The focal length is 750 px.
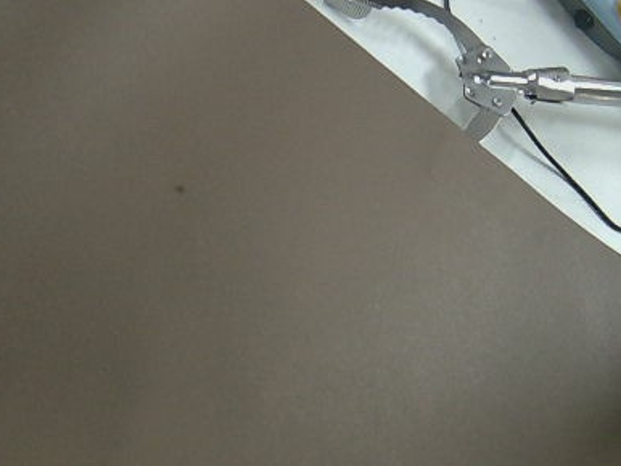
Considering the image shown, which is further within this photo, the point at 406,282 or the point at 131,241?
the point at 406,282

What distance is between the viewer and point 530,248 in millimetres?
340

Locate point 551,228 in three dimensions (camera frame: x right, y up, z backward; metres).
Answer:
(0.113, 0.002, -0.350)

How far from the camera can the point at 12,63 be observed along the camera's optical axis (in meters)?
0.26

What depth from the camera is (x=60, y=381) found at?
22.9cm

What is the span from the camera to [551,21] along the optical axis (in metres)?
0.59

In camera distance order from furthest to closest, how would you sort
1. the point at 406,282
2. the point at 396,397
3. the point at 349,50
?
the point at 349,50 > the point at 406,282 > the point at 396,397

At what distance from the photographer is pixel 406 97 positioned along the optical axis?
13.42 inches

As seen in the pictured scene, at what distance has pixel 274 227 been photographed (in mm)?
284

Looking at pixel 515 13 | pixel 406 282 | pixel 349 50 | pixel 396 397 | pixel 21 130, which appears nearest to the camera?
pixel 21 130

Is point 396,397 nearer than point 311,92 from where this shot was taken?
Yes

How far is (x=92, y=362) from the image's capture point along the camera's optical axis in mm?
235

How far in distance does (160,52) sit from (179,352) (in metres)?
0.12

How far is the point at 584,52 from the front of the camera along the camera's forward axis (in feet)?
1.96

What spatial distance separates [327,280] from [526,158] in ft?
0.94

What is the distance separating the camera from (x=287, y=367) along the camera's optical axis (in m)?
0.26

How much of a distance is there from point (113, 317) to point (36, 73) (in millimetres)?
92

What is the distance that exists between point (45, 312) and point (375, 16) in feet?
1.11

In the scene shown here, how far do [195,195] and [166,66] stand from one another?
5.4cm

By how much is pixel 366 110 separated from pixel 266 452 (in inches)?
6.09

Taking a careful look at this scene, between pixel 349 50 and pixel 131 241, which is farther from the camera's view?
pixel 349 50

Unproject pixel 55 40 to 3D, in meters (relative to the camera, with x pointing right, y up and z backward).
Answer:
(-0.092, 0.069, -0.273)

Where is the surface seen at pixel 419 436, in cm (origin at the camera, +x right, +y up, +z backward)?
(4.1, -7.6, -27.7)
